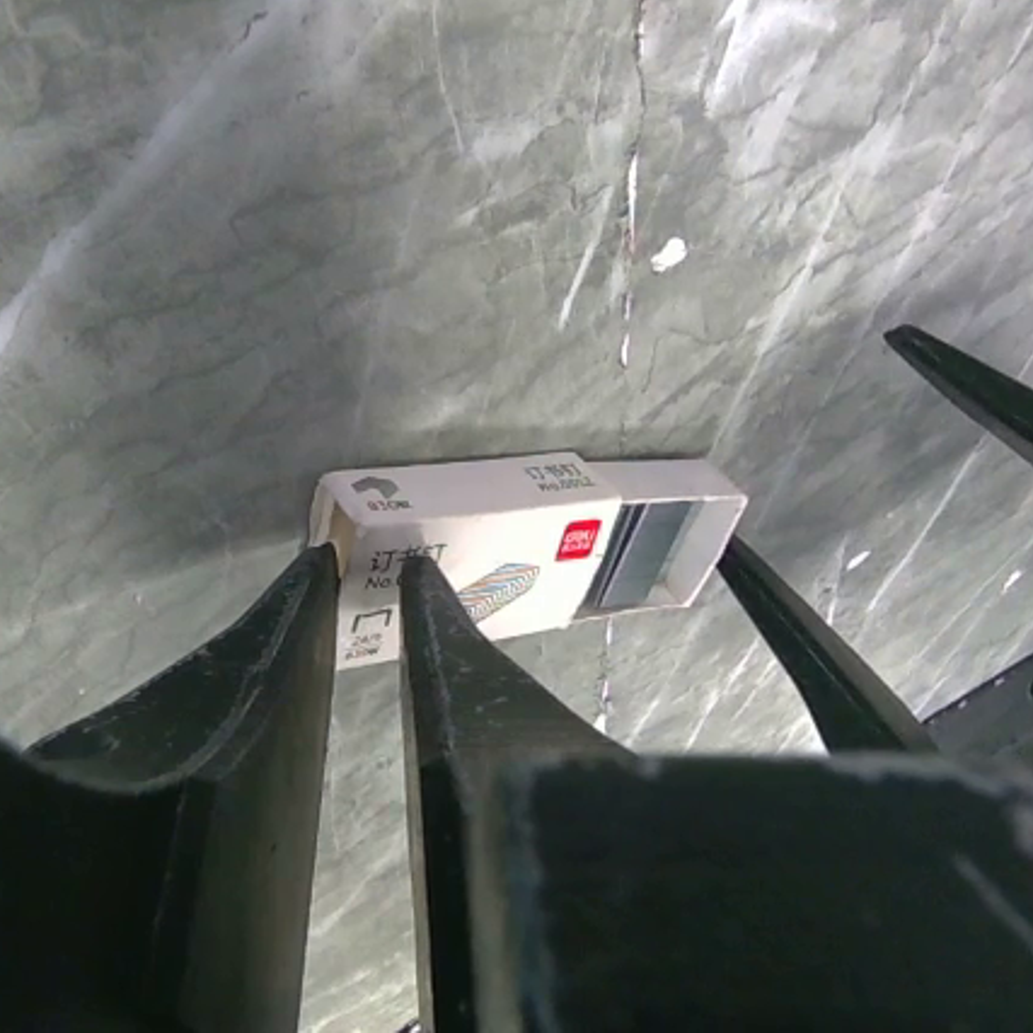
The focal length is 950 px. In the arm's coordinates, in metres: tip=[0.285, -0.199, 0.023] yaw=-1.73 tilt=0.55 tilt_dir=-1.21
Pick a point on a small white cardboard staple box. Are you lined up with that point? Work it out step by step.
Small white cardboard staple box: pixel (545, 543)
Spot straight below the gripper: (368, 570)
Error right in the image ≈ 0.032 m
Error up in the image ≈ -0.005 m (as if seen from straight overhead; perspective puts the point's pixel above the landing spot)
Image right, in the arm's axes = (cos(yaw), sin(yaw)) = (cos(-1.73), sin(-1.73)) = (-0.159, -0.987)
Image up, in the arm's axes = (-sin(yaw), cos(yaw)) = (0.987, -0.159)
Move = error right × image right + error up × image up = 0.032 × (-0.159, -0.987) + (-0.005) × (0.987, -0.159) = (-0.010, -0.031) m
Target = tip + move = (0.285, -0.199) + (-0.010, -0.031) = (0.275, -0.230) m
Distance to move = √((-0.010)² + (-0.031)²) = 0.033 m
Lined up (within 0.02 m)? 0.033 ≥ 0.02, so no
